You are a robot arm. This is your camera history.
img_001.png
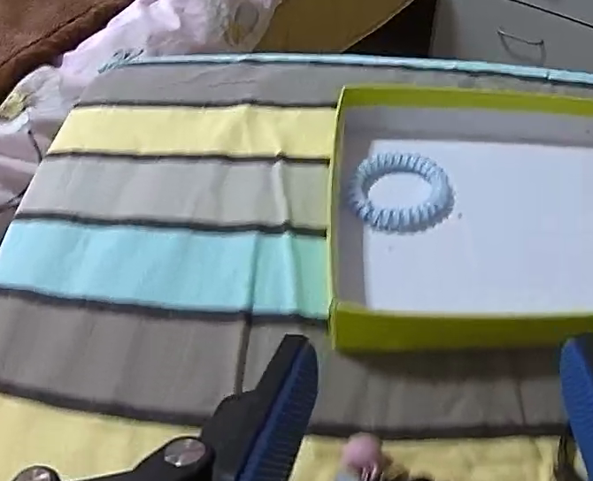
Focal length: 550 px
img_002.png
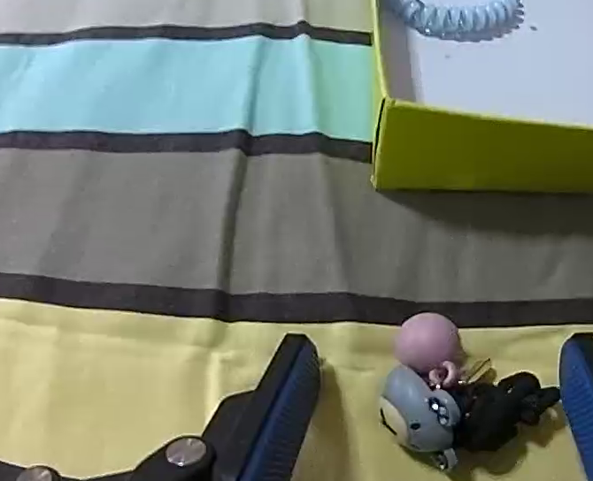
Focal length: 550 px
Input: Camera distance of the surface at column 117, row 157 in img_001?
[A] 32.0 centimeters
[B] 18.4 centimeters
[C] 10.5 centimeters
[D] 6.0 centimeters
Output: [A] 32.0 centimeters
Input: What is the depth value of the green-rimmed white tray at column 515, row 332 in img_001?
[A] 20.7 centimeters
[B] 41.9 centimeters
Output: [A] 20.7 centimeters
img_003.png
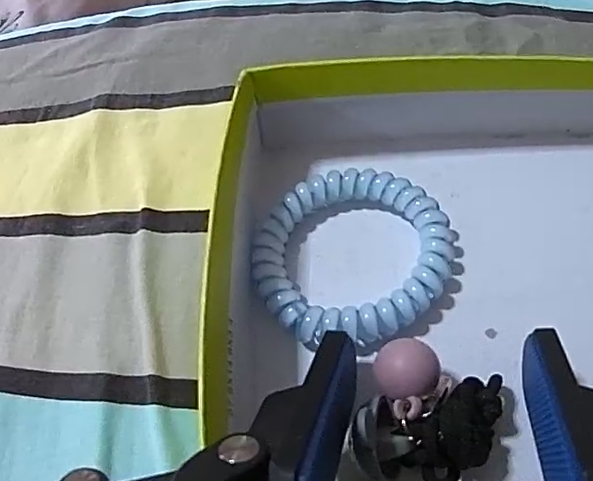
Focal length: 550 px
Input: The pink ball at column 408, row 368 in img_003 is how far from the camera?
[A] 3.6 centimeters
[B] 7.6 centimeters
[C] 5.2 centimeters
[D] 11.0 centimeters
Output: [D] 11.0 centimeters
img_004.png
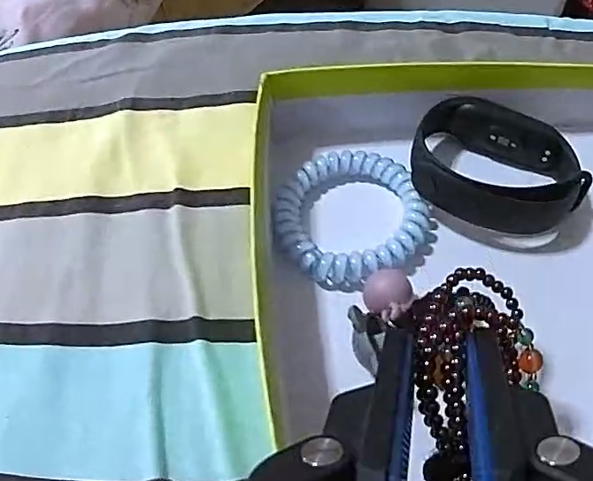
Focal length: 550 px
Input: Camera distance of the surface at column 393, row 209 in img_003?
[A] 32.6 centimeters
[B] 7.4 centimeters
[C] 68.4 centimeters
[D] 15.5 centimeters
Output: [D] 15.5 centimeters
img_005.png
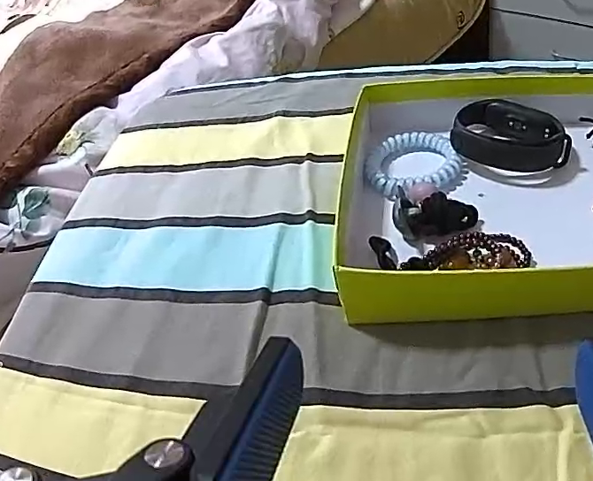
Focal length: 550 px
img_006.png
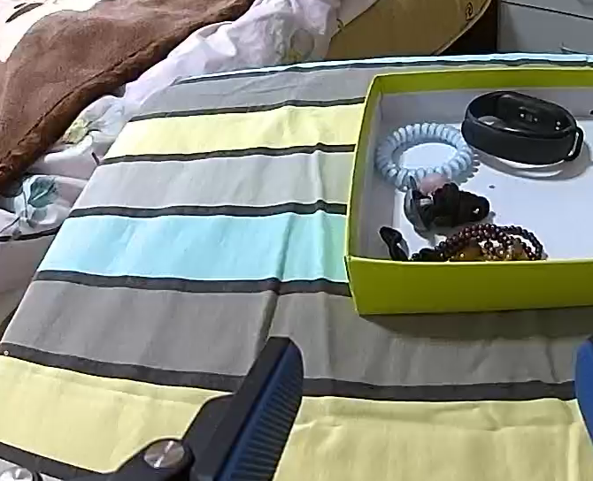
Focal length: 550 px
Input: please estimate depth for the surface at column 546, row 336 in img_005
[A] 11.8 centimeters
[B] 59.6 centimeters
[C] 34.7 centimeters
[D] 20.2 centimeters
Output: [D] 20.2 centimeters
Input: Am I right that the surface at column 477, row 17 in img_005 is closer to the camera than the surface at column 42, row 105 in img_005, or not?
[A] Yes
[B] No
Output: [B] No
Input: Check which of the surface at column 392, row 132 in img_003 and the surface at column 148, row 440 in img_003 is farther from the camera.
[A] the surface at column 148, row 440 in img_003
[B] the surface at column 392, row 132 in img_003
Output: [B] the surface at column 392, row 132 in img_003
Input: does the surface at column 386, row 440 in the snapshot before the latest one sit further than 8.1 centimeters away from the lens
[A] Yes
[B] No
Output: [A] Yes
